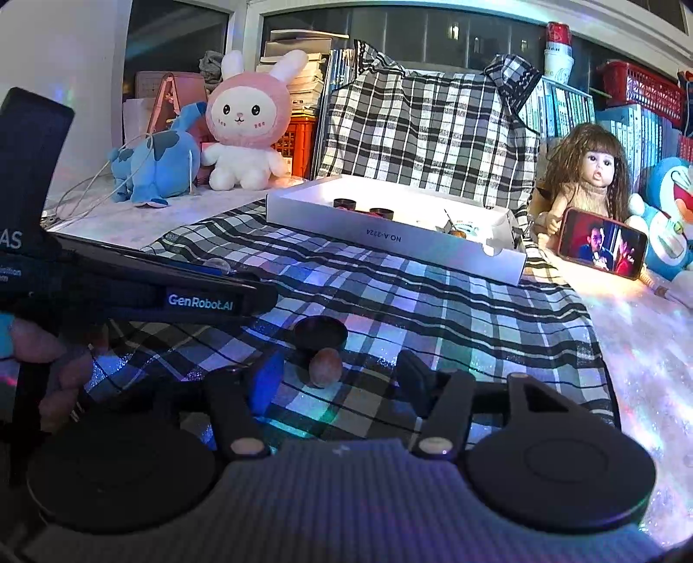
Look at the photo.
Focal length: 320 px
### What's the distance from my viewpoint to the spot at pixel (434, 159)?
About 0.529 m

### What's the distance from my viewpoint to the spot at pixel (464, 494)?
About 0.041 m

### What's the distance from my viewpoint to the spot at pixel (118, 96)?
About 0.512 m

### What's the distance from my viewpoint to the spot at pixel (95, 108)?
About 0.472 m

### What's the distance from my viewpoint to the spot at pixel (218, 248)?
About 0.312 m

